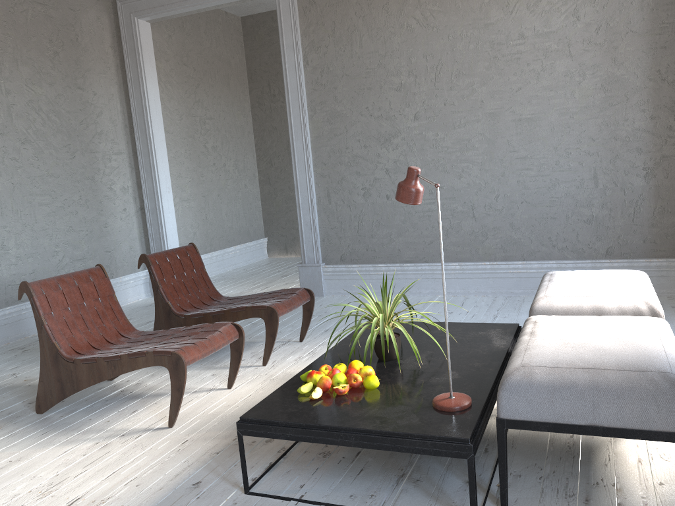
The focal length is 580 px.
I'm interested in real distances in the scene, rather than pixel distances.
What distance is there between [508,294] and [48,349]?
3.34 m

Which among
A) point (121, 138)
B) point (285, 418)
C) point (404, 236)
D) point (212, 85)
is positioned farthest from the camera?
point (212, 85)

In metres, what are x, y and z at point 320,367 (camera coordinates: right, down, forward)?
(-0.18, 0.47, 2.40)

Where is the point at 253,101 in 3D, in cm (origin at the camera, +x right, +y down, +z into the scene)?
(-150, -208, 802)

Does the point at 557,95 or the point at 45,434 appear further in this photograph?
the point at 557,95

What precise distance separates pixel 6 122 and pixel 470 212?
12.5 ft

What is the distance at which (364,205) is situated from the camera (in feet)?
16.9

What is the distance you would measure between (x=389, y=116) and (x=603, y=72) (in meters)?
1.68

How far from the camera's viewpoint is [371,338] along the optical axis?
229cm

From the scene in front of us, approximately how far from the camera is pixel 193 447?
100 inches

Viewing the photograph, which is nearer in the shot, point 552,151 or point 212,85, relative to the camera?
point 552,151

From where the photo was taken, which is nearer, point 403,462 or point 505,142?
point 403,462

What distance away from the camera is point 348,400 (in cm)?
216

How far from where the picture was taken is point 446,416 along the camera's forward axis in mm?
1950

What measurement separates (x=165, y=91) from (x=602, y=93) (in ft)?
14.9

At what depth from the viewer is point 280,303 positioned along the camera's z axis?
360 centimetres

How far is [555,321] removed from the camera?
7.61 ft

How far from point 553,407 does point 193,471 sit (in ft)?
4.68

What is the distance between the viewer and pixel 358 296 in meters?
5.28

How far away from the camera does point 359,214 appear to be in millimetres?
5184

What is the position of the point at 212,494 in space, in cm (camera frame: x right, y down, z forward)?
(-55, 89, 215)

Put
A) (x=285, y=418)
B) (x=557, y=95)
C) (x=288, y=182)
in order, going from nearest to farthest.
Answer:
(x=285, y=418) → (x=557, y=95) → (x=288, y=182)

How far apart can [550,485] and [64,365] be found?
237cm
